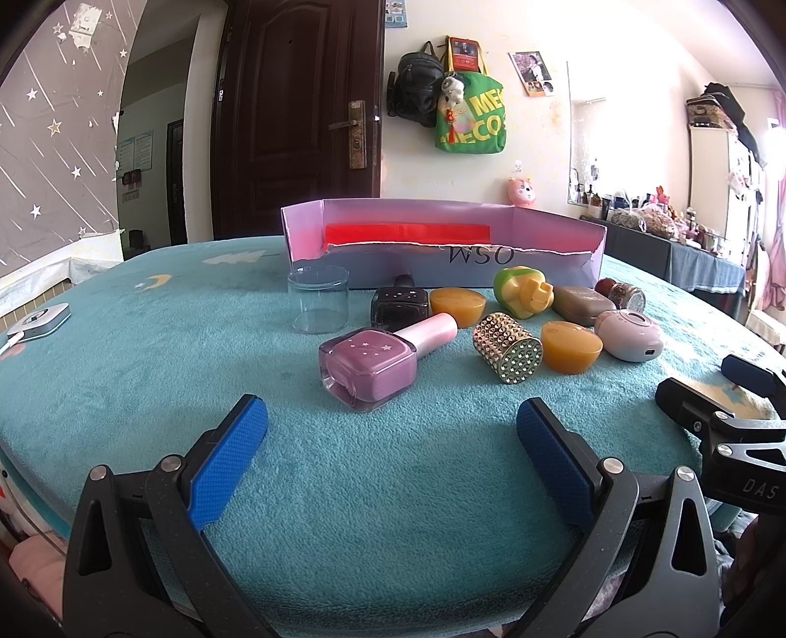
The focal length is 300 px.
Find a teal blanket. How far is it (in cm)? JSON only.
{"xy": [410, 517], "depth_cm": 7.4}
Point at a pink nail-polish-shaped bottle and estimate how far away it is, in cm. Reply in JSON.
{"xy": [367, 366], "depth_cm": 11.6}
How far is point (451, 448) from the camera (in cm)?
9.9
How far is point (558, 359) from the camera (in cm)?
13.7
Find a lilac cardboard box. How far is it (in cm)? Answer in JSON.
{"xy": [448, 264], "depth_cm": 24.1}
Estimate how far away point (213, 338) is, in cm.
16.8
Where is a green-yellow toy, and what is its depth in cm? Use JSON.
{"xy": [522, 291], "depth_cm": 19.1}
